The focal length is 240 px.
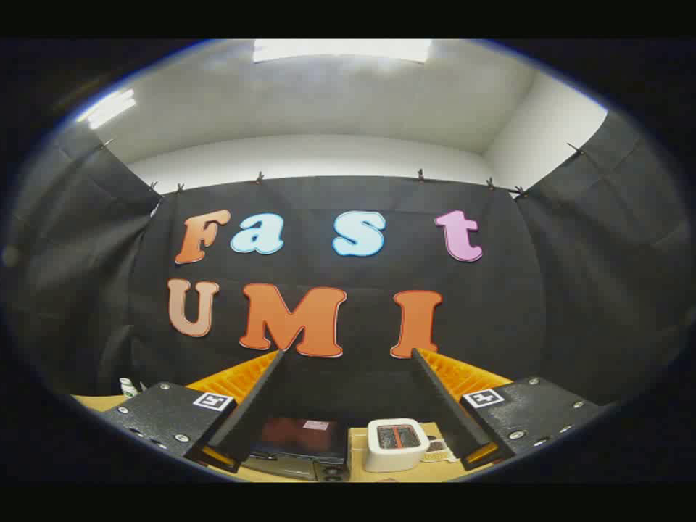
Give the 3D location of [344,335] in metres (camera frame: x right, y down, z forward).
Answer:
(-0.011, 0.270, 0.721)

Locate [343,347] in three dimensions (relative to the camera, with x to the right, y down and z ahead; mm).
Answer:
(-15, 313, 705)

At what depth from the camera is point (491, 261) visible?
826mm

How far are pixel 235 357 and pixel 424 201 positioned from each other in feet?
3.302

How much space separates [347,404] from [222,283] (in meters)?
0.663

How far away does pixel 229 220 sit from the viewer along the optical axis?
0.930 meters

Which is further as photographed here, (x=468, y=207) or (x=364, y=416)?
(x=468, y=207)

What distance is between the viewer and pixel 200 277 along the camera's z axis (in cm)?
82.3

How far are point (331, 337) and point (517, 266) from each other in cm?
81.1

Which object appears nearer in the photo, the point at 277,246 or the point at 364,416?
the point at 364,416

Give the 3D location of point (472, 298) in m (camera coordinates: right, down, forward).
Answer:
(0.451, 0.151, 0.768)

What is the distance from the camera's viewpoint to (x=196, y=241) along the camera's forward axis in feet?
2.938

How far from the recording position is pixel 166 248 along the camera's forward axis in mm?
896

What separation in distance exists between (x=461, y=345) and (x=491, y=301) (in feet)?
0.745

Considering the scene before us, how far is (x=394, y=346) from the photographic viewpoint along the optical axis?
0.703 meters

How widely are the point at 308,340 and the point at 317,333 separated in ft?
0.130

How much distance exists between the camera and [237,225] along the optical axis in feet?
2.999

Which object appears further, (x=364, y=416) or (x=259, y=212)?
(x=259, y=212)

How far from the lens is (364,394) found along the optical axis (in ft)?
2.085

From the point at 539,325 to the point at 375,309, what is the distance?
28.18 inches

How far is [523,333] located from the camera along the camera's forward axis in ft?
2.306
